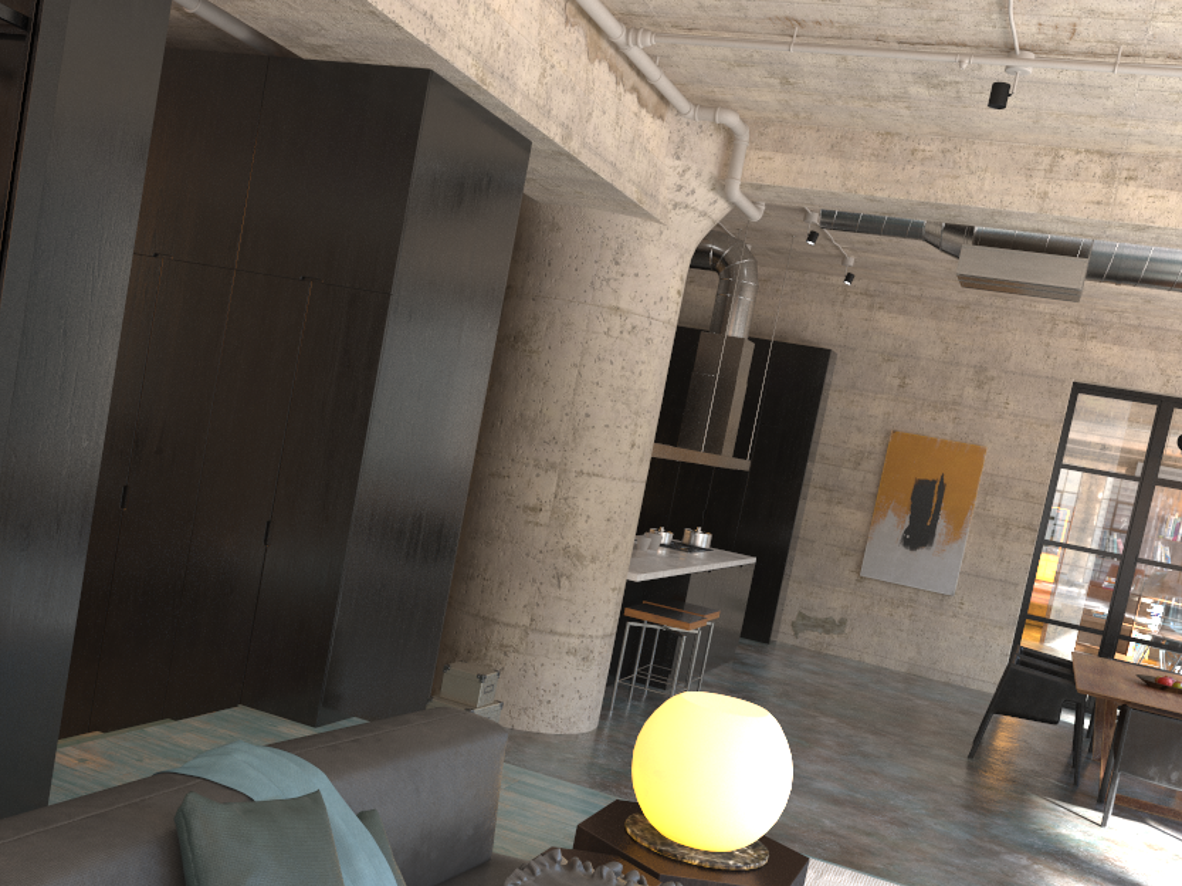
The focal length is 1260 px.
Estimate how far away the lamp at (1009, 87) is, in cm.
520.5
